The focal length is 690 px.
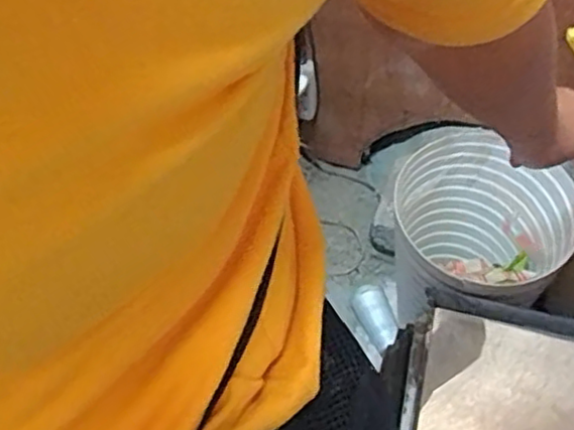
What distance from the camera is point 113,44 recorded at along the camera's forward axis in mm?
142

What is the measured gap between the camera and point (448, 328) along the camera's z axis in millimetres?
710

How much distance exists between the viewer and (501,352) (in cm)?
145.1

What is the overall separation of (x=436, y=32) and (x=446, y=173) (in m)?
0.637

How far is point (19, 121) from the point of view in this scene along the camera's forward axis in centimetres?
14.2

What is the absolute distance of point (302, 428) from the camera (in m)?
0.320

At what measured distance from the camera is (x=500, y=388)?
1.559 m

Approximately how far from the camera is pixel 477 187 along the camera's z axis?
2.974 ft

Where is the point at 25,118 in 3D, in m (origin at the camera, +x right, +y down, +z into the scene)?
(-0.052, -0.019, 0.142)

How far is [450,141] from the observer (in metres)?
0.846

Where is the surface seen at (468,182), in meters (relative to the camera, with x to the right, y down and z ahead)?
(0.241, -0.041, 0.902)

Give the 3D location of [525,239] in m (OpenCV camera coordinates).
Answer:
(0.315, 0.033, 0.895)

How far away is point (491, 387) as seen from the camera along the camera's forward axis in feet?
5.140
